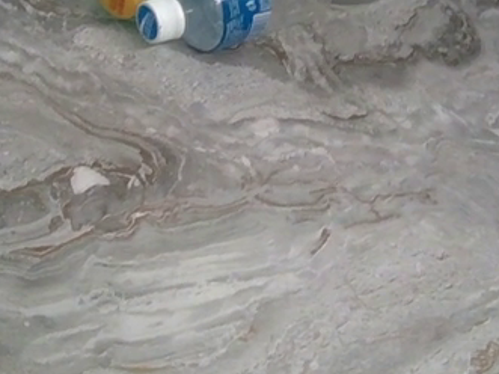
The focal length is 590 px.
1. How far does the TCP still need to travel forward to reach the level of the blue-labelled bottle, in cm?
Approx. 33.0 cm.
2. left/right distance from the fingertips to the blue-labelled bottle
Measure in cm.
Left 3.2 cm.
